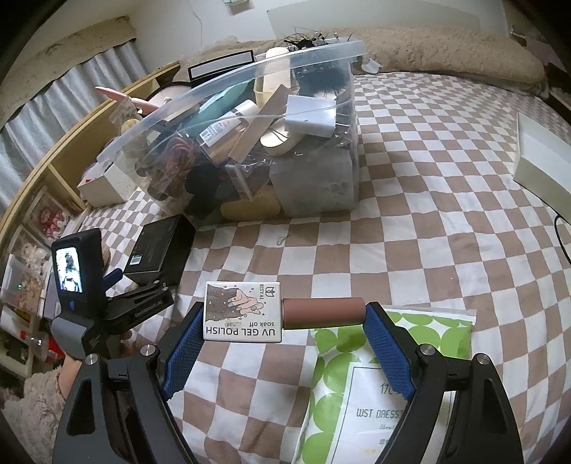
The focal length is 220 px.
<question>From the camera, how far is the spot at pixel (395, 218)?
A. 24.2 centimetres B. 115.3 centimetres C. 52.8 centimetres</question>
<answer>A. 24.2 centimetres</answer>
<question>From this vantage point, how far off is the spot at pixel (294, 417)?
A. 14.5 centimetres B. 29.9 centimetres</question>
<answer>A. 14.5 centimetres</answer>
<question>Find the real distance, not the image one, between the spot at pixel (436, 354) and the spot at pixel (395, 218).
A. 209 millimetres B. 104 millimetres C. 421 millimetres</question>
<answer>A. 209 millimetres</answer>
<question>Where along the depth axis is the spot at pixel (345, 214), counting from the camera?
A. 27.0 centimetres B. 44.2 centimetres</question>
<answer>A. 27.0 centimetres</answer>
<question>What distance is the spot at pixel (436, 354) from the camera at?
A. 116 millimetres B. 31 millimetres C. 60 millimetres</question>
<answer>C. 60 millimetres</answer>
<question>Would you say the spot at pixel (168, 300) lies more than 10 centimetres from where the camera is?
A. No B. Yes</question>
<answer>B. Yes</answer>
